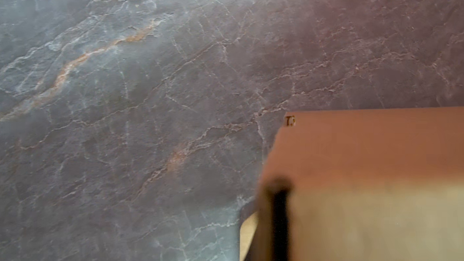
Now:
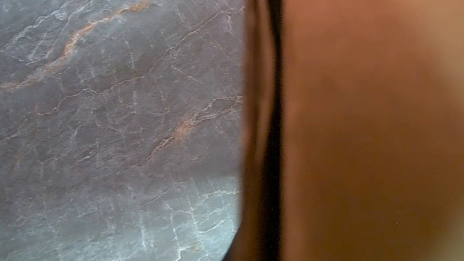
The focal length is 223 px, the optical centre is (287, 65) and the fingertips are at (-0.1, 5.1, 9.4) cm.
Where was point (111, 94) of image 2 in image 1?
[102, 125]
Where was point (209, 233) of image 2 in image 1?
out of view
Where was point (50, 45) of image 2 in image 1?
[41, 76]
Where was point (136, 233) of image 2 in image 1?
out of view
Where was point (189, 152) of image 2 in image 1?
[182, 183]
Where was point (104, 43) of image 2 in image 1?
[98, 74]
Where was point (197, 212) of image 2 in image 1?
[189, 248]
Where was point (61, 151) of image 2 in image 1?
[43, 187]
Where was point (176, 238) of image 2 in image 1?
out of view
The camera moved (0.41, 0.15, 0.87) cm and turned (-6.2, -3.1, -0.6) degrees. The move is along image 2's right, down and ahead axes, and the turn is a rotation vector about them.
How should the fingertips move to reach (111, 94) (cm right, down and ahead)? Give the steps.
Match in image 1: (102, 125)
Lens distortion: small
Corrected for the turn = (102, 125) rotated by (6.2, 3.1, 0.6) degrees = (125, 96)
Disparity in x = 125 - 111 = 14 px
Pixels from centre = 125 - 287 = -162 px
Depth = (focal length × move right - pixels from centre × move ahead) / disparity = (223 × 0.41 - (-162) × 0.87) / 14 = (91.43 - (-140.94)) / 14 = 232.37 / 14 = 16.6 cm
Right of the camera ≈ -13.2 cm
Down from the camera ≈ 2.0 cm
Offset = (right, down, depth) - fingertips = (-13.2, 2.0, 16.6) - (-0.1, 5.1, 9.4) = (-13.1, -3.1, 7.2) cm
Between the fingers? no
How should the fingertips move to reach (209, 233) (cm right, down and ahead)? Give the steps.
Match in image 1: out of view, so can't triangulate
Depth by eye ≈ 14.9 cm
Right of the camera ≈ -5.3 cm
Down from the camera ≈ 10.5 cm
Offset = (right, down, depth) - fingertips = (-5.3, 10.5, 14.9) - (-0.1, 5.1, 9.4) = (-5.2, 5.4, 5.5) cm
Between the fingers? no
